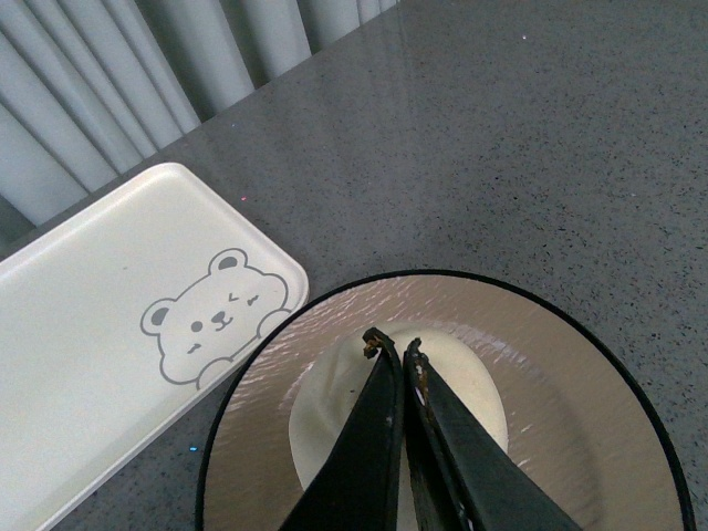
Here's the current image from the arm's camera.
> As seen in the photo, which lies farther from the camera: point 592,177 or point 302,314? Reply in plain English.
Farther: point 592,177
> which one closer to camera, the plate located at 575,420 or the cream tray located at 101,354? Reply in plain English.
The plate is closest.
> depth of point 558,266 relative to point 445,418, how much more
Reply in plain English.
It's 23.1 centimeters deeper.
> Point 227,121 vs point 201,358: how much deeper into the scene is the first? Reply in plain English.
19.7 centimeters farther.
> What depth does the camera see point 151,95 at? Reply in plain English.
I'd estimate 47.6 centimeters.
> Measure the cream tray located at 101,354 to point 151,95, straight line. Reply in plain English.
~29.0 centimeters
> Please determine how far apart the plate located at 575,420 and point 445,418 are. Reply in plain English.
My estimate is 16.9 centimeters.
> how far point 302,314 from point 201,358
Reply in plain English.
~10.4 centimeters
